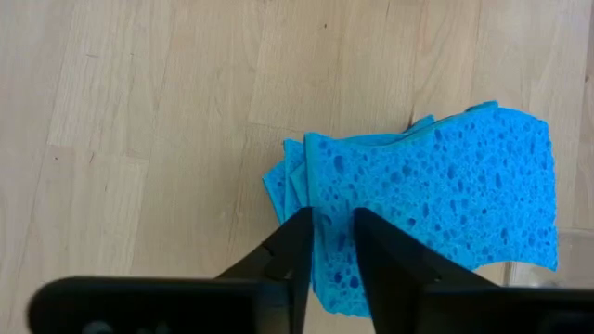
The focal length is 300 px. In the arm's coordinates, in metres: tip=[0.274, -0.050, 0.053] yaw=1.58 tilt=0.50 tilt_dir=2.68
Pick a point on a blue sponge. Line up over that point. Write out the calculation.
Blue sponge: at (457, 182)
Going straight down, the gripper lands at: (327, 223)
Offset right in the image ≈ 0.038 m
Offset up in the image ≈ 0.014 m
Image right, in the arm's axes = (cos(yaw), sin(yaw)) = (cos(1.58), sin(1.58)) = (-0.009, 1.000)
Image up, in the arm's axes = (-sin(yaw), cos(yaw)) = (-1.000, -0.009)
Move = offset right * image right + offset up * image up = 0.038 * (-0.009, 1.000) + 0.014 * (-1.000, -0.009) = (-0.014, 0.038) m
Target = tip + move = (0.274, -0.050) + (-0.014, 0.038) = (0.260, -0.012) m
Length of the move = sqrt((-0.014)^2 + 0.038^2) = 0.040 m
Lined up before moving (within 0.02 m)? 0.040 >= 0.02, so no
